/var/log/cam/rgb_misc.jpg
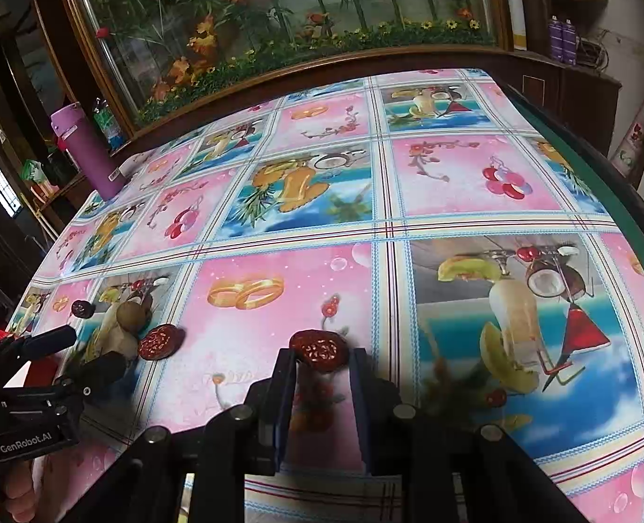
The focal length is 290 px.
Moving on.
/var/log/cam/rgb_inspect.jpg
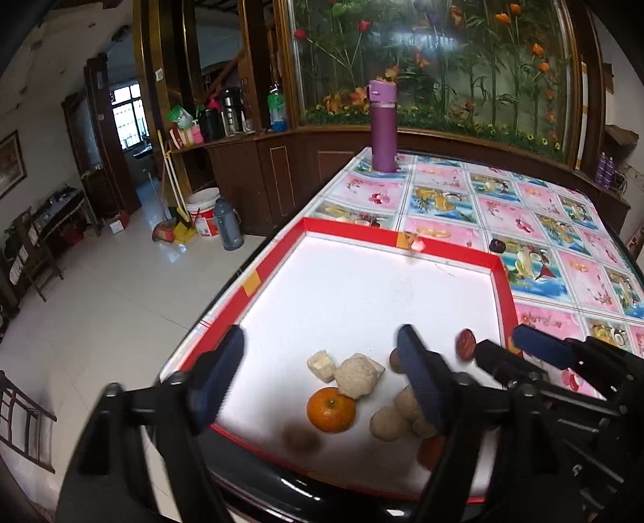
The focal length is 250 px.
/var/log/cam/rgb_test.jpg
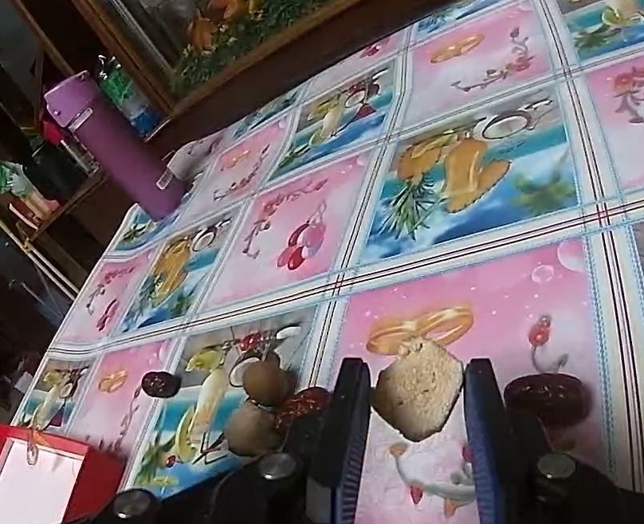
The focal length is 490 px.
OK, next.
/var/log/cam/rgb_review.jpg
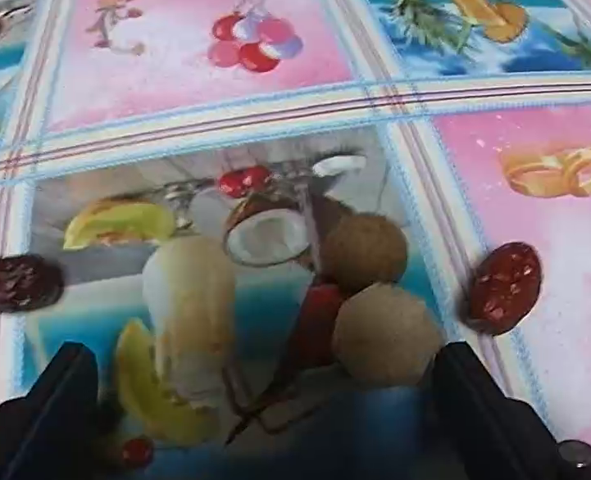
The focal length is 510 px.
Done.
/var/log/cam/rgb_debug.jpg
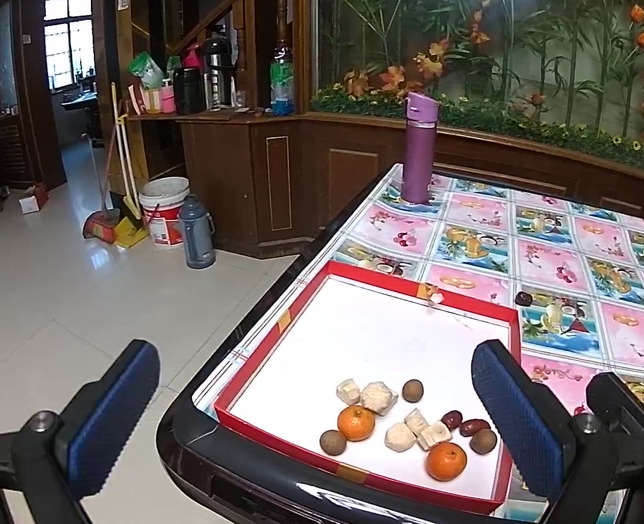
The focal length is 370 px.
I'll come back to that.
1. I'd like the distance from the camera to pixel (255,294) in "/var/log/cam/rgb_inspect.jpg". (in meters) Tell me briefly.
Estimated at 0.247 m.
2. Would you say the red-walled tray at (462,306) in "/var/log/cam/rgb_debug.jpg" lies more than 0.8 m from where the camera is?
No.
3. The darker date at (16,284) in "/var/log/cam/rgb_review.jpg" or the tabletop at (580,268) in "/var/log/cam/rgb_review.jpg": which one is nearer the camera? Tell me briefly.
The darker date is closest.
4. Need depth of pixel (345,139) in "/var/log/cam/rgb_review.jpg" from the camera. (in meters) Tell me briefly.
About 0.172 m from the camera.
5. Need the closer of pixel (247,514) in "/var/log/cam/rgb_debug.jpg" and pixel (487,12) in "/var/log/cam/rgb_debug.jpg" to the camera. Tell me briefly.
Looks like pixel (247,514) in "/var/log/cam/rgb_debug.jpg".
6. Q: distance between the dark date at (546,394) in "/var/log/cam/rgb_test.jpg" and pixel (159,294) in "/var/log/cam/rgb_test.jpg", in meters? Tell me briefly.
roughly 0.371 m
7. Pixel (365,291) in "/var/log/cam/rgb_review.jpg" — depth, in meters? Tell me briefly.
Depth: 0.126 m.
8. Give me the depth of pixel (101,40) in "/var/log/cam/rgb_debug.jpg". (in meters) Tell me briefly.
Approximately 1.618 m.
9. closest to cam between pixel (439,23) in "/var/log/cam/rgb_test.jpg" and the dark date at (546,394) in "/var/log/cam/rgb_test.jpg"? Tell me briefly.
The dark date at (546,394) in "/var/log/cam/rgb_test.jpg" is closer.
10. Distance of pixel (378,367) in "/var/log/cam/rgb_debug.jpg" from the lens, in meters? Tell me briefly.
0.378 m.
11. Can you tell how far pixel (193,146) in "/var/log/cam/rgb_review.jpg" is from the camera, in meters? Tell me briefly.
Estimated at 0.170 m.
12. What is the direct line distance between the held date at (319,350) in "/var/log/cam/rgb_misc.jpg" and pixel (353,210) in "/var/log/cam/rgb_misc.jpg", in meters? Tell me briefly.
Close to 0.113 m.
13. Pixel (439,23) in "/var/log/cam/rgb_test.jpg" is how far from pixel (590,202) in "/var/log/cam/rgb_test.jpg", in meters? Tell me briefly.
They're about 0.321 m apart.
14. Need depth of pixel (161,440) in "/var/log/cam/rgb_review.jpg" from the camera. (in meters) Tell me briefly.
It's roughly 0.120 m from the lens.
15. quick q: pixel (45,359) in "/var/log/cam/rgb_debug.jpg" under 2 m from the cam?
Yes.
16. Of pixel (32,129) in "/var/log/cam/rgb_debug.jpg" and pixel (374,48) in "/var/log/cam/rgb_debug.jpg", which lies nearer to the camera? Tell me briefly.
Pretty sure it's pixel (374,48) in "/var/log/cam/rgb_debug.jpg".
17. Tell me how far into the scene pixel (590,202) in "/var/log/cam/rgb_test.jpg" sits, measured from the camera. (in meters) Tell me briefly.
Somewhere near 0.200 m.
